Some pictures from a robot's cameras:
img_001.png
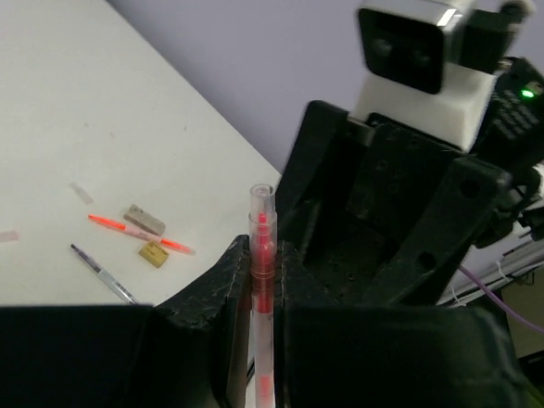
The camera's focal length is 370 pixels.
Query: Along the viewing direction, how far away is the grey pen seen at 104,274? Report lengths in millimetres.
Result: 420
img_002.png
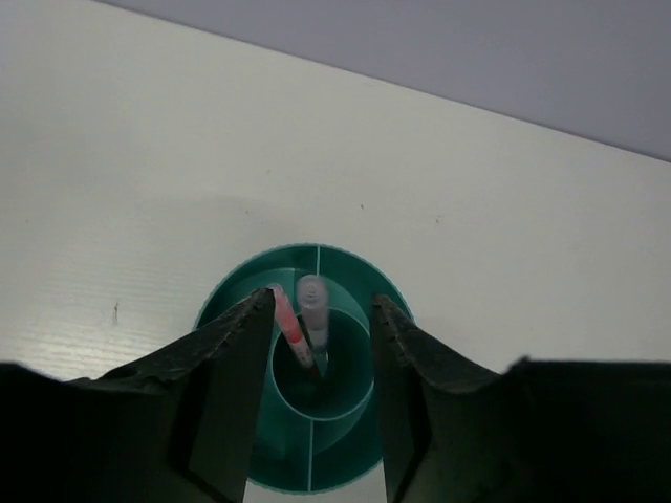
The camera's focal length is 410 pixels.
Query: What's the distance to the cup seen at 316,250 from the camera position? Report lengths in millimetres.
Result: 269
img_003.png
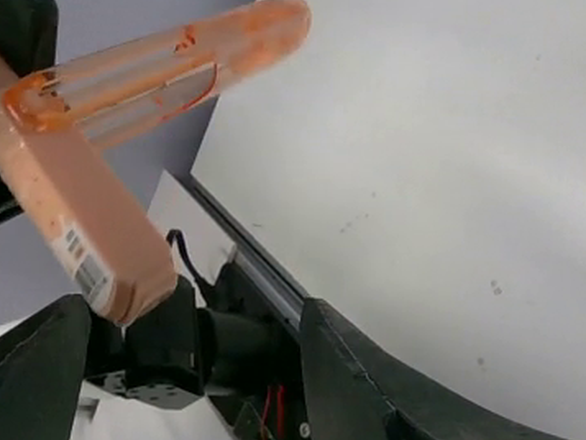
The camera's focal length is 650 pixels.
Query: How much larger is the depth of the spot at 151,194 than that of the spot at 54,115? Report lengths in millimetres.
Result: 611
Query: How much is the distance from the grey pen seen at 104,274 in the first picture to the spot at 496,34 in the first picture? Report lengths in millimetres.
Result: 423
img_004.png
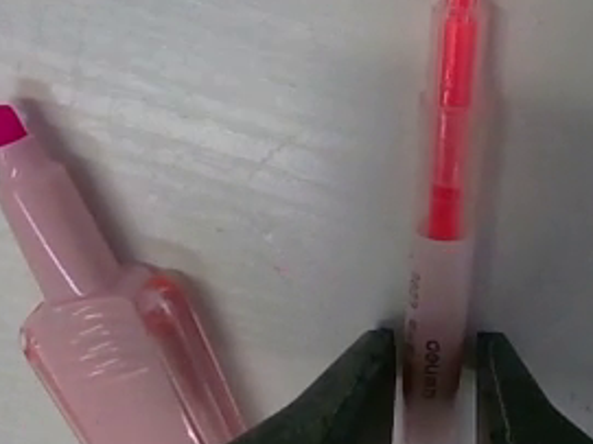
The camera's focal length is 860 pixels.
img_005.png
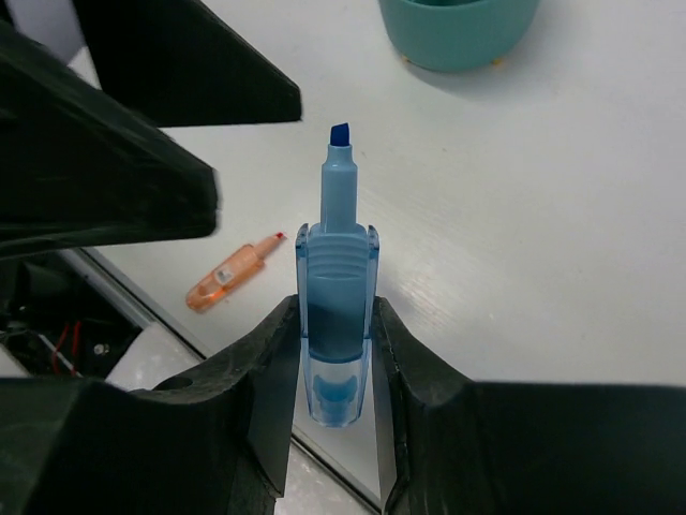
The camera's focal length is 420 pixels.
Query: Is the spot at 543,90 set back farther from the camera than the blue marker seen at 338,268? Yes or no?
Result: yes
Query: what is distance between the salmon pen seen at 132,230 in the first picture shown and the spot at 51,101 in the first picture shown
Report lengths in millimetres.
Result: 232
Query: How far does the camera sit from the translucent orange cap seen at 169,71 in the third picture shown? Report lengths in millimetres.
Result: 129
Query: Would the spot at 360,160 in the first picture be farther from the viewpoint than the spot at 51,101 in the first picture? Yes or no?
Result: no
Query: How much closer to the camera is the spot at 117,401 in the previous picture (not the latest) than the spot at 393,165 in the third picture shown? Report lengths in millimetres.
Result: 289
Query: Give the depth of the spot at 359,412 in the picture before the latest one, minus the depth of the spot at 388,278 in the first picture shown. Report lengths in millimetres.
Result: -33
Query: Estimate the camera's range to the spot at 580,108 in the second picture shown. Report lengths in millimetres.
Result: 468
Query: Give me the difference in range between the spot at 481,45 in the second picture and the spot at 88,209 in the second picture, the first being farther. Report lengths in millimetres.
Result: 68
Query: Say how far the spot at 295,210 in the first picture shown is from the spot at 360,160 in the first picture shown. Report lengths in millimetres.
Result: 43
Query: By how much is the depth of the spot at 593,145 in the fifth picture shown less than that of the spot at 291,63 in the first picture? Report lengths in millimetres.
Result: 357
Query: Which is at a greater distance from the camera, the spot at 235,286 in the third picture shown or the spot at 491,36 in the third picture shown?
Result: spot at 235,286 in the third picture shown
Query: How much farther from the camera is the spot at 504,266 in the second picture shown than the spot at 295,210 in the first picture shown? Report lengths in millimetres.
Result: 254
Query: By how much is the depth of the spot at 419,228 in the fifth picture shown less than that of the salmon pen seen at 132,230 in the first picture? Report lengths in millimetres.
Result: 97
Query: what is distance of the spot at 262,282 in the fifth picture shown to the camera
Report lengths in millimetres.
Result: 400
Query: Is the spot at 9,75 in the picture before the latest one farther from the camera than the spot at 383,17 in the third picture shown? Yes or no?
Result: no
